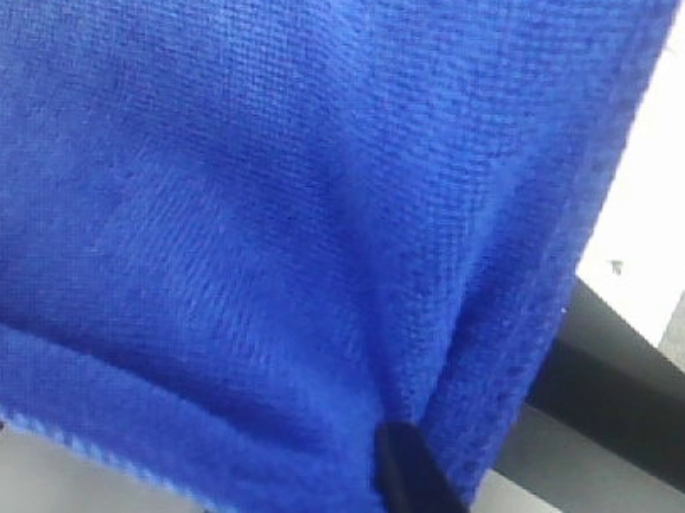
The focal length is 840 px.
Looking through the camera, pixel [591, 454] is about 25 centimetres away.
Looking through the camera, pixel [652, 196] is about 40 centimetres away.
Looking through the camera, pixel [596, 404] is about 25 centimetres away.
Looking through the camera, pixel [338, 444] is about 11 centimetres away.
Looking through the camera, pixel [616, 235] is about 42 centimetres away.
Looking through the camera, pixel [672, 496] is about 23 centimetres away.
